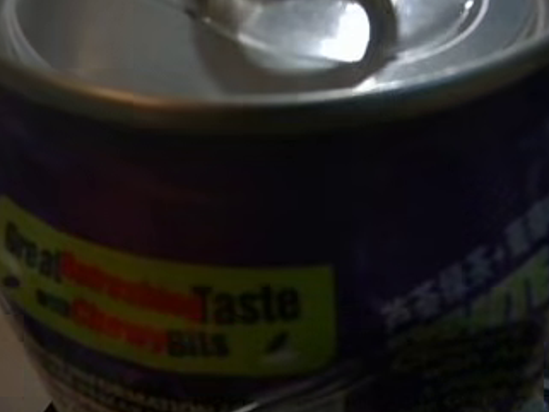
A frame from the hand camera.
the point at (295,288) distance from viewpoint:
5.3 centimetres.
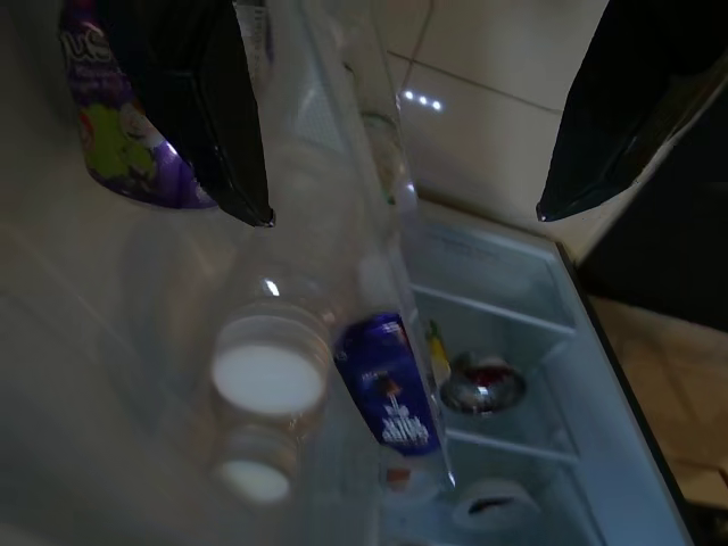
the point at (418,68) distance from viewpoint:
70.7 centimetres.
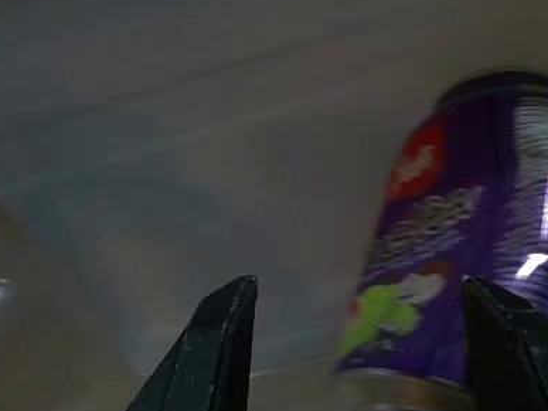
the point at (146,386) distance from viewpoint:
7.7 centimetres.
